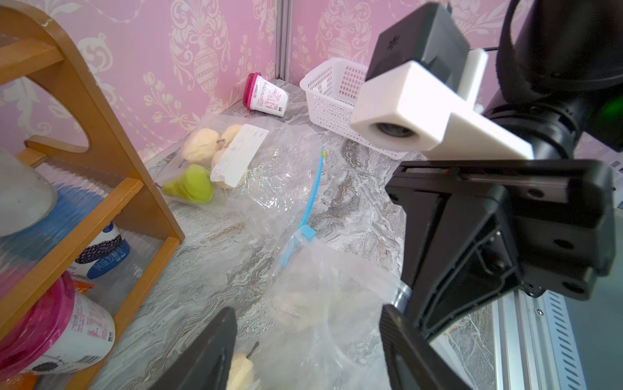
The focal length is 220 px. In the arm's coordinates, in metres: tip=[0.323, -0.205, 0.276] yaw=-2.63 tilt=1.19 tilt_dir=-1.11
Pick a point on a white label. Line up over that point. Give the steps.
White label: at (230, 168)
Going straight down, the gripper lands at: (285, 368)
Gap right in the picture ≈ -0.110 m
Gap up in the picture ≈ 0.239 m
Picture right, in the arm's axes = (cos(yaw), sin(yaw)) = (cos(-2.63), sin(-2.63)) = (-0.872, -0.490)
Picture up, in the arm's axes = (-sin(yaw), cos(yaw)) = (0.490, -0.872)
Move = gap right × picture right + gap up × picture up = -0.110 × (-0.872, -0.490) + 0.239 × (0.490, -0.872) = (0.213, -0.155) m
Goal = tip + move = (0.323, -0.205) + (0.213, -0.155) = (0.536, -0.360) m
Distance to move = √(0.213² + (-0.155)²) = 0.263 m
Lined up before the move (within 0.02 m)? 0.263 ≥ 0.02, so no
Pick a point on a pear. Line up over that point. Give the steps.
Pear: at (191, 186)
Going straight down, the gripper lands at: (285, 368)
Gap right in the picture ≈ -0.180 m
Gap up in the picture ≈ 0.232 m
Picture right, in the arm's axes = (cos(yaw), sin(yaw)) = (cos(-2.63), sin(-2.63)) = (-0.872, -0.490)
Picture up, in the arm's axes = (-sin(yaw), cos(yaw)) = (0.490, -0.872)
Move = gap right × picture right + gap up × picture up = -0.180 × (-0.872, -0.490) + 0.232 × (0.490, -0.872) = (0.271, -0.114) m
Goal = tip + move = (0.323, -0.205) + (0.271, -0.114) = (0.594, -0.319) m
Distance to move = √(0.271² + (-0.114)²) = 0.294 m
Lined up before the move (within 0.02 m)? 0.294 ≥ 0.02, so no
